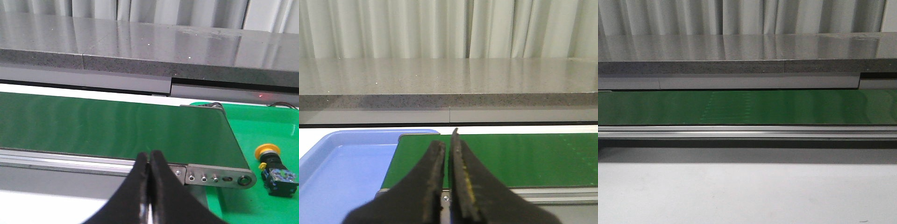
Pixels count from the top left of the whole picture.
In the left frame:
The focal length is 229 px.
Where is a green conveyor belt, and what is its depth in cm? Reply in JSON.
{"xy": [116, 126], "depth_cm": 33.5}
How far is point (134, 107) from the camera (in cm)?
38.6
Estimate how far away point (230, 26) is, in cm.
108.2
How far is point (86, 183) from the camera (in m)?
0.295
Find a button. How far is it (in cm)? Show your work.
Pixel: (276, 169)
Opposite edges: (262, 179), (284, 166)
Span in pixels = √((284 - 262)² + (179 - 166)²) = 26 px
Real span ≈ 3.7 cm
Distance from the camera = focal length · real span / span in pixels = 229 · 3.7 / 26 = 32.6 cm
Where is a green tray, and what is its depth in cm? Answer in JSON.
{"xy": [261, 120], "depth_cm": 49.6}
